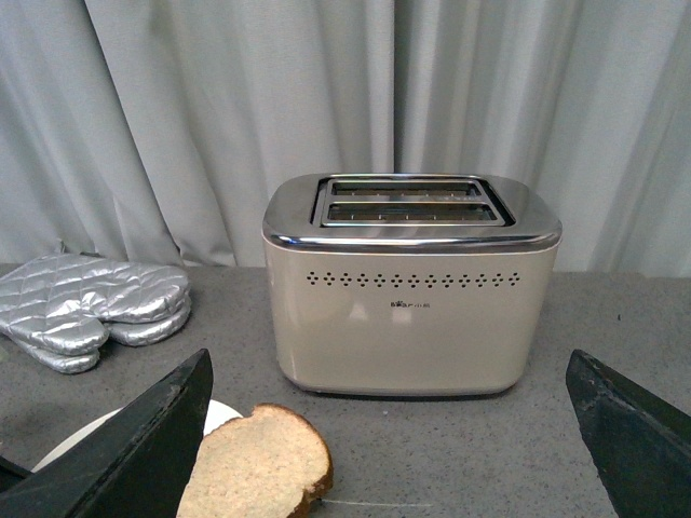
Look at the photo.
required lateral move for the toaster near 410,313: Right
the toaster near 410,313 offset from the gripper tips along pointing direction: 21 cm
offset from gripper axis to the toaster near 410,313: Right by 4 cm, down by 14 cm
